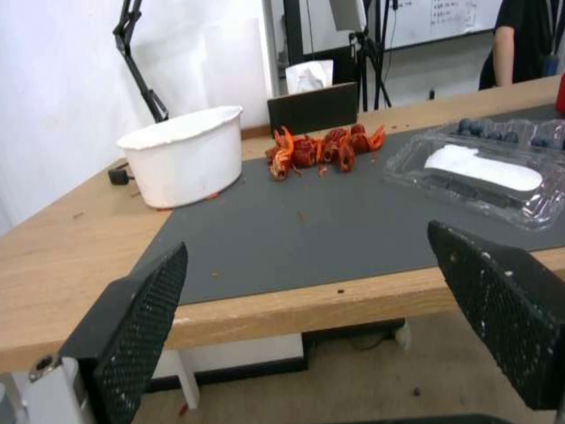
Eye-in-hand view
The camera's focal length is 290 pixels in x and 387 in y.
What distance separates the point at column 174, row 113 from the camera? 33.3 inches
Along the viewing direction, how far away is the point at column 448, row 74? 110.7 inches
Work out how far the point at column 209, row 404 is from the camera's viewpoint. 44.3 inches
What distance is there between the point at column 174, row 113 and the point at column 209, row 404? 32.7 inches
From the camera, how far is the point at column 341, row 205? 15.3 inches
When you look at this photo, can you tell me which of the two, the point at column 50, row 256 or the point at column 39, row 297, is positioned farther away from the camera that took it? The point at column 50, row 256
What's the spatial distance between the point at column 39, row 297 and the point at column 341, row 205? 14.9 inches
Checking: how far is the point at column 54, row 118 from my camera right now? 32.7 inches
